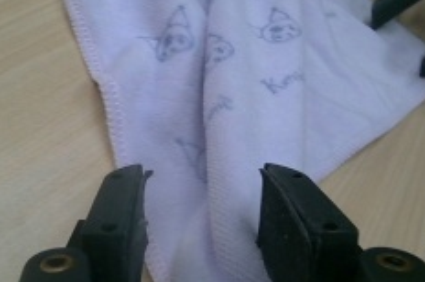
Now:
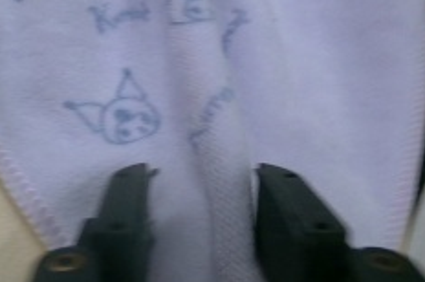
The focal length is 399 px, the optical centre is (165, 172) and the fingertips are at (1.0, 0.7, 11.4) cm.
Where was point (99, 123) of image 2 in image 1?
[195, 160]
